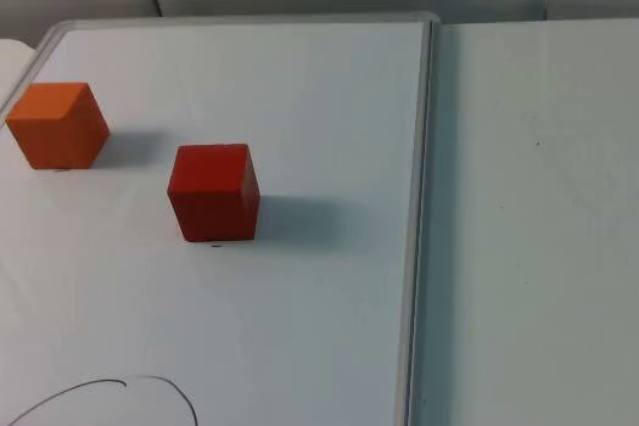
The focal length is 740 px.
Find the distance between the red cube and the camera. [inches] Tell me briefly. 19.8 in from the camera.
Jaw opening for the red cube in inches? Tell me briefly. Around 2.6 in, I'd say.
